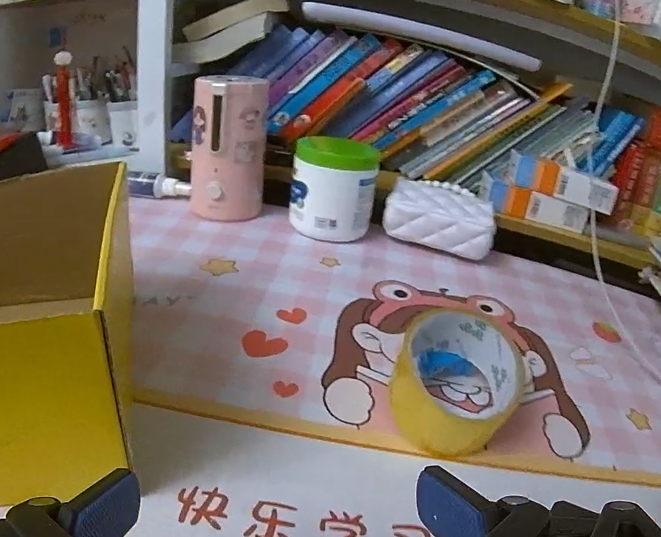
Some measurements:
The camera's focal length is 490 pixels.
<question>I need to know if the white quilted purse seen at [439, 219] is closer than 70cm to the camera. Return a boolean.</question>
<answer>True</answer>
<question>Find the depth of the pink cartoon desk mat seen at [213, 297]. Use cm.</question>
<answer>40.8</answer>
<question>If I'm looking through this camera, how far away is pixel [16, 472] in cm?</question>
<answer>18.4</answer>
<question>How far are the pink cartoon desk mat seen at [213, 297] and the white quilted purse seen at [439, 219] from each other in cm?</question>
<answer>25.8</answer>
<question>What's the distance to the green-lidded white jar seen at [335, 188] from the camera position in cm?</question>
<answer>50.4</answer>
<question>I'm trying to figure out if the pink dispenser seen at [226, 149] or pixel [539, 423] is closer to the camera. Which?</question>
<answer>pixel [539, 423]</answer>
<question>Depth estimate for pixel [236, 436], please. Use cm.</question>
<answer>27.3</answer>
